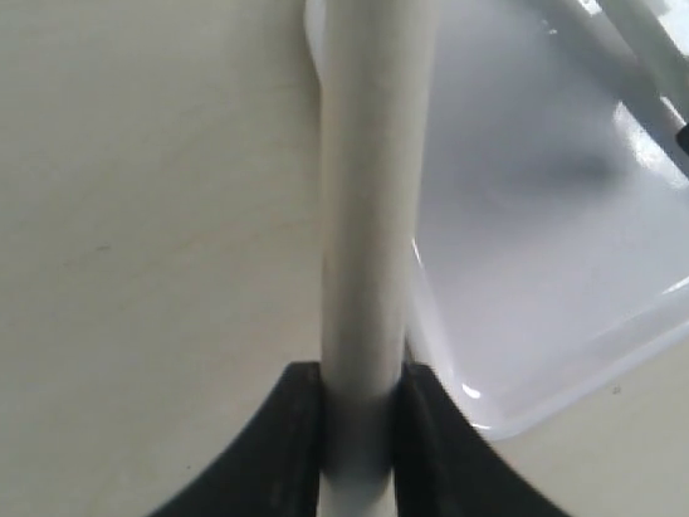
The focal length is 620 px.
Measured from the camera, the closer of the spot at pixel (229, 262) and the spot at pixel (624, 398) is the spot at pixel (229, 262).
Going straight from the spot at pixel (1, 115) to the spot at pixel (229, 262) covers 8.2 centimeters.
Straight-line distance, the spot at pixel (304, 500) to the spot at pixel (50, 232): 14.6 centimeters.
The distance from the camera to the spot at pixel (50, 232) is 19.7 centimeters.
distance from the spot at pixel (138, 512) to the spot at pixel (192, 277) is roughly 7.9 centimeters
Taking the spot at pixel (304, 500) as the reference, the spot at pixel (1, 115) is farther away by 10.3 centimeters.
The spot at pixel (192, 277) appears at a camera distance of 21.2 centimeters.
